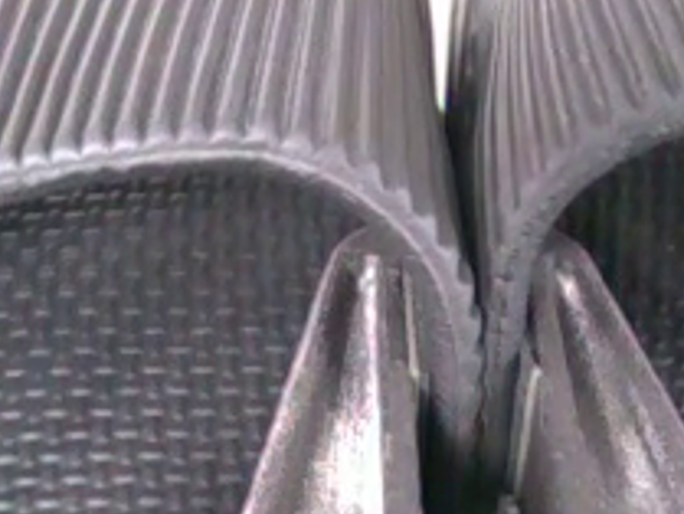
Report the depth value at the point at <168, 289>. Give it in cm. 13.0 centimeters.
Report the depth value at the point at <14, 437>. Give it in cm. 12.4 centimeters.
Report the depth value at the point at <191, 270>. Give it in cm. 13.0 centimeters.
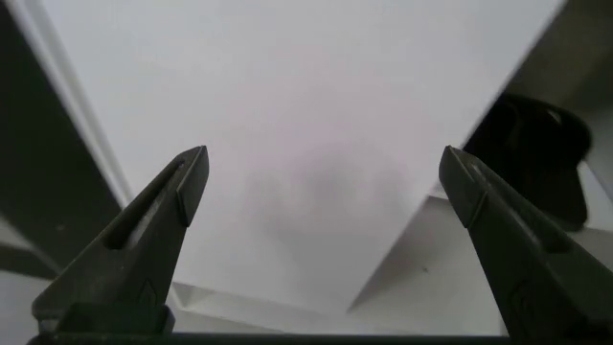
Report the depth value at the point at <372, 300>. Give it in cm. 47.7 centimeters.
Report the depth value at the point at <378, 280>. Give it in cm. 49.5 centimeters.
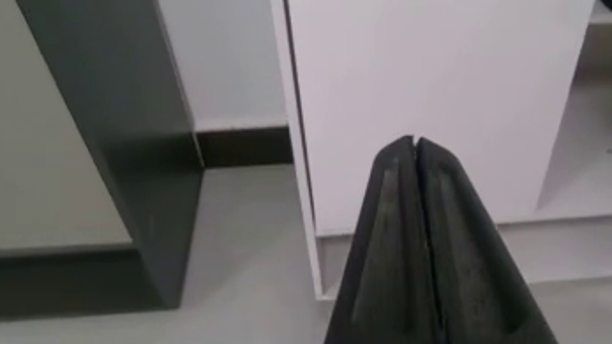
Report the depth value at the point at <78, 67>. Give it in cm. 48.1 centimeters.
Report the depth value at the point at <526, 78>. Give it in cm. 45.6 centimeters.
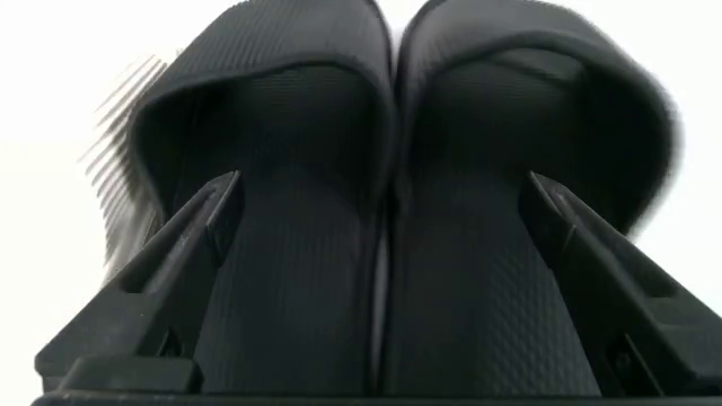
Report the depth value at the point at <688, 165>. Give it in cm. 21.3 centimeters.
